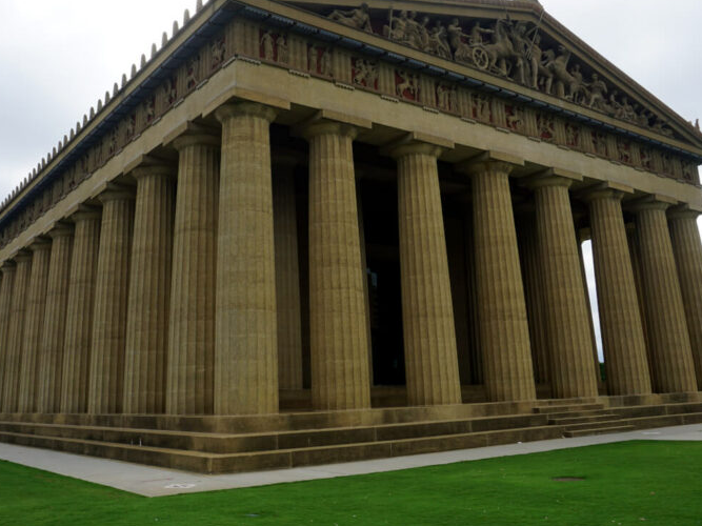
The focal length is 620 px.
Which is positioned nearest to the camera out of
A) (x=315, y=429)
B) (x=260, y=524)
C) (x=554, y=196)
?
(x=260, y=524)

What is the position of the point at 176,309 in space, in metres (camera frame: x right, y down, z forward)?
(-7.03, 1.86, 25.02)

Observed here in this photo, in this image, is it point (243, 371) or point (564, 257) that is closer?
point (243, 371)

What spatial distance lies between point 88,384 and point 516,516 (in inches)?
1161

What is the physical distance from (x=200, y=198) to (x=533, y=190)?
19.5 m

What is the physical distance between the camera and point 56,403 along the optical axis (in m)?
36.0

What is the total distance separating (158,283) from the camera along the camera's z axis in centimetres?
2808

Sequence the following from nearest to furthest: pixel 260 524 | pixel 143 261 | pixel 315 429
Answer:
pixel 260 524 → pixel 315 429 → pixel 143 261

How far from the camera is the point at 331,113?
2464cm

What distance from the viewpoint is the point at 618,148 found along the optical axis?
37.5m

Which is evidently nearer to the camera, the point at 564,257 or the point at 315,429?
the point at 315,429

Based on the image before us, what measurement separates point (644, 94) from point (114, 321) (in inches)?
1347

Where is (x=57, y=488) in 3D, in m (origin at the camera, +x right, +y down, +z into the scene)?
(-6.84, 5.24, 14.65)

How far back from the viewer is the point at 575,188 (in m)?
36.3

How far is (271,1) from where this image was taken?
23.3 metres

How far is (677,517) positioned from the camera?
31.3 ft

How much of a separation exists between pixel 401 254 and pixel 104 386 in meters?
15.8

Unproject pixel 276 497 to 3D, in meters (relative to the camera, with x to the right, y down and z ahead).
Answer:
(-1.48, 4.58, 12.54)

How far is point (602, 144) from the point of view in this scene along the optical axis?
36.7 m

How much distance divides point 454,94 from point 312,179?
30.1 feet

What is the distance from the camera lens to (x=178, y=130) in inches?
1000

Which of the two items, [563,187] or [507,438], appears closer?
[507,438]

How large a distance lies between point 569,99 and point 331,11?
16.1 meters
